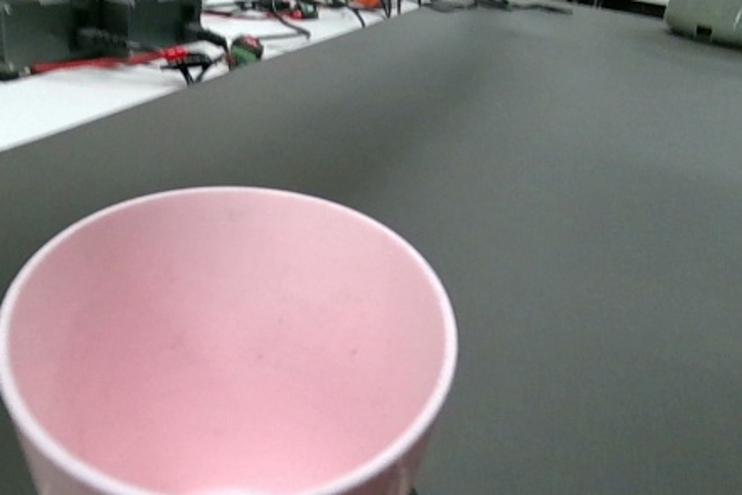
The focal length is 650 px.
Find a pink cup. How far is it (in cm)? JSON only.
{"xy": [224, 359], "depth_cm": 14.6}
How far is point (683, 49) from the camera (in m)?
1.16
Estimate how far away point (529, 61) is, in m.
0.86
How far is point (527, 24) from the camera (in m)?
1.18
